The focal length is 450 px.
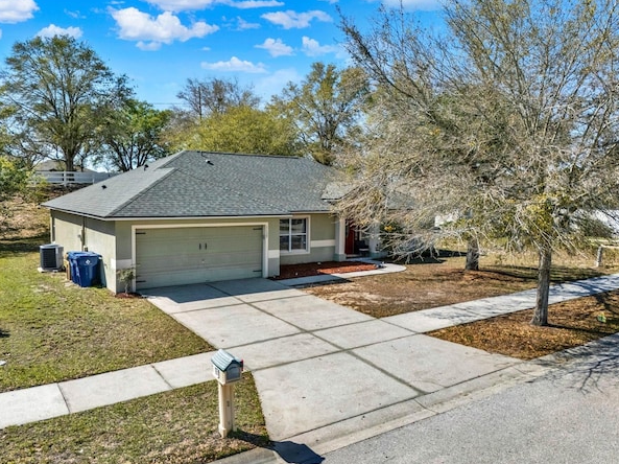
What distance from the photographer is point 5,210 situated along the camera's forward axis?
81.1ft

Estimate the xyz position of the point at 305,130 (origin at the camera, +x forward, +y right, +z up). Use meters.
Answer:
(31.67, -0.29, 7.17)

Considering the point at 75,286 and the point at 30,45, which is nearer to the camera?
the point at 75,286

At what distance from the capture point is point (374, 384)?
6661 mm

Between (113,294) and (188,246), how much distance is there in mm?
2437

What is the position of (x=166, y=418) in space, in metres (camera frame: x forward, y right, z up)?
(5.47, -1.74, -2.27)

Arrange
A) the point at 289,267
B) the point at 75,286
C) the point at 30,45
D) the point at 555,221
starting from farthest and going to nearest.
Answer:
1. the point at 30,45
2. the point at 289,267
3. the point at 75,286
4. the point at 555,221

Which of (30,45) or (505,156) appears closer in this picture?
(505,156)

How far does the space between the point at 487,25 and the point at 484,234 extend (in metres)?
4.24

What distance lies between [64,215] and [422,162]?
14542mm

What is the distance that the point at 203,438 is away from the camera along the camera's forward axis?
16.5 ft

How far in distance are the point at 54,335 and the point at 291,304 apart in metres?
5.21

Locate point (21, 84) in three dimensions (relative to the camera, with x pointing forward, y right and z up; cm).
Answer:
(3025, -1922, 986)

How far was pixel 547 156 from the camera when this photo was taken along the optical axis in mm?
7560

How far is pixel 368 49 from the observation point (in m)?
9.60

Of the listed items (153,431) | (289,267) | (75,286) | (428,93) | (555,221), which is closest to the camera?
(153,431)

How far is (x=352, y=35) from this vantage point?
9530 mm

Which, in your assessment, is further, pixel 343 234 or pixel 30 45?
pixel 30 45

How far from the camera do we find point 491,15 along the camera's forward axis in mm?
8510

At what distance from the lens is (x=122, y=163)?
43.1 meters

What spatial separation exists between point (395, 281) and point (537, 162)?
24.4ft

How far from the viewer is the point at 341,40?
984 centimetres

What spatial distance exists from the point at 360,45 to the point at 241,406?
7500 millimetres
